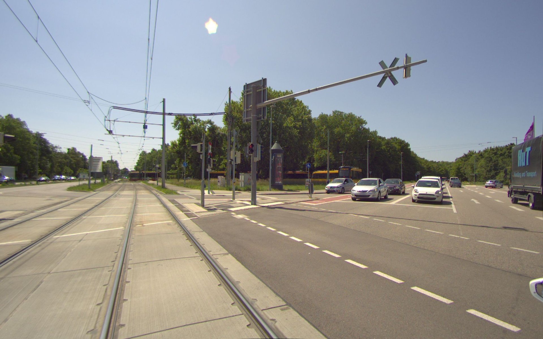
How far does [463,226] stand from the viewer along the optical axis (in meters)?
8.48

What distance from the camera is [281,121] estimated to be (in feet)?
163

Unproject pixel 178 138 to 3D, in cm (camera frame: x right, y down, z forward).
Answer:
(-1937, -656, 5662)

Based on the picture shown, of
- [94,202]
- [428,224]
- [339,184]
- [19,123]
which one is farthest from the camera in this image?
[19,123]

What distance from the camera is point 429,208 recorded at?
13075 mm

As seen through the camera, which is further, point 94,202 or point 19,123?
point 19,123

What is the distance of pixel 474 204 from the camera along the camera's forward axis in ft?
52.0

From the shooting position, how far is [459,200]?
693 inches

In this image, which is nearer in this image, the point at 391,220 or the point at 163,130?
the point at 391,220

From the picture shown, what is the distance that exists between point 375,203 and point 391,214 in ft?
12.6

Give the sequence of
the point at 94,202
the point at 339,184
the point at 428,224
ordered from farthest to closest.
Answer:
the point at 339,184, the point at 94,202, the point at 428,224

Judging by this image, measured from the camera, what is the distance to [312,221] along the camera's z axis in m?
8.93

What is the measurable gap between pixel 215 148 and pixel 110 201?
129 feet

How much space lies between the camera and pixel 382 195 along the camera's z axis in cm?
2024

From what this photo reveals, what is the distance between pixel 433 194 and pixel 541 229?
8.56m

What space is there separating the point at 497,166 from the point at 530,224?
3514 inches

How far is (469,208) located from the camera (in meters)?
13.6

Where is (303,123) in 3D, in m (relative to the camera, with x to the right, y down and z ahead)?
(5.71, -8.78, 52.65)

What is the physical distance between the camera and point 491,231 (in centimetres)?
774

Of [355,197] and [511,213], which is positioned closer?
[511,213]

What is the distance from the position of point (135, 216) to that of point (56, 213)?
332 cm

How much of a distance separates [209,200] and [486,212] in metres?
13.7

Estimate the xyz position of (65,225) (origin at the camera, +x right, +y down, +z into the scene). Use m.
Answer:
(-6.19, 1.54, 8.27)
